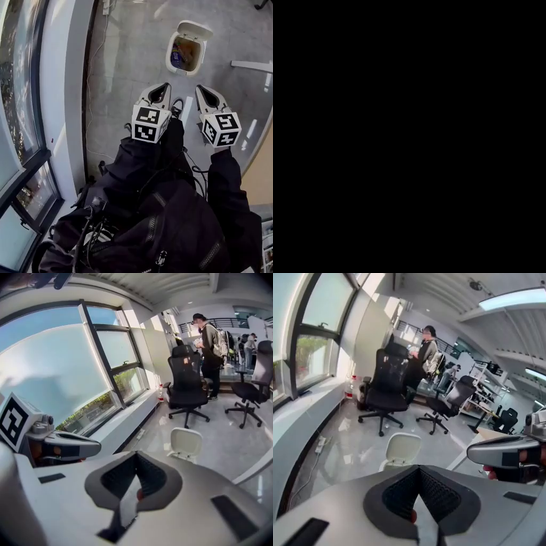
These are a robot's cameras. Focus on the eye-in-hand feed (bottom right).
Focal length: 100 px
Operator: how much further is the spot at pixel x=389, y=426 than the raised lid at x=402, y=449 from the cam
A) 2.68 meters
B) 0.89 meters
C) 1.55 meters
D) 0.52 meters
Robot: B)
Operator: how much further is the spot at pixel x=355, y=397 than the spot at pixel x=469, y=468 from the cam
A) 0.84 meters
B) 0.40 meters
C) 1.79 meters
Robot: B)
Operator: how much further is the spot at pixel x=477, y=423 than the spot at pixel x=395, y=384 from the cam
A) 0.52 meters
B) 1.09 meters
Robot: B)
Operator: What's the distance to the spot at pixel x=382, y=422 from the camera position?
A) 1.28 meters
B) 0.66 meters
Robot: A)
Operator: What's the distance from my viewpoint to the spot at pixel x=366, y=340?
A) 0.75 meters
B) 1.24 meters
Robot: B)
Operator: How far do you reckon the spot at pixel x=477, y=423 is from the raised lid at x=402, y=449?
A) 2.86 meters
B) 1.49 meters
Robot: A)
